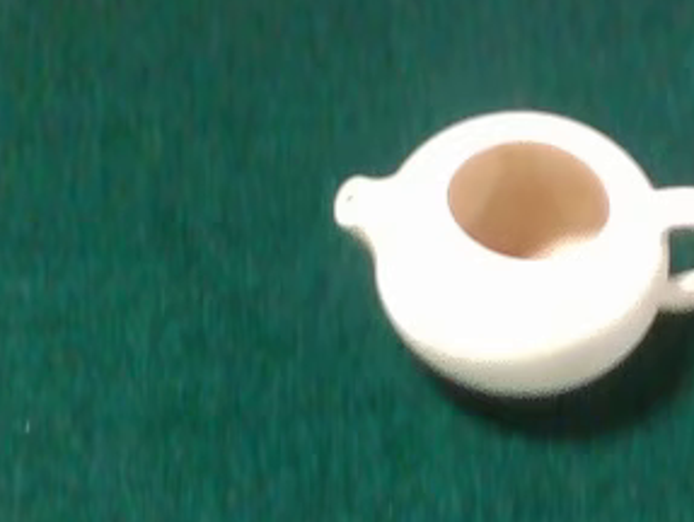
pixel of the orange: not in frame
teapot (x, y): column 521, row 257
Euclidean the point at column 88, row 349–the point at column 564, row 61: 19.7 centimeters
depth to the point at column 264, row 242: 47.3 centimeters
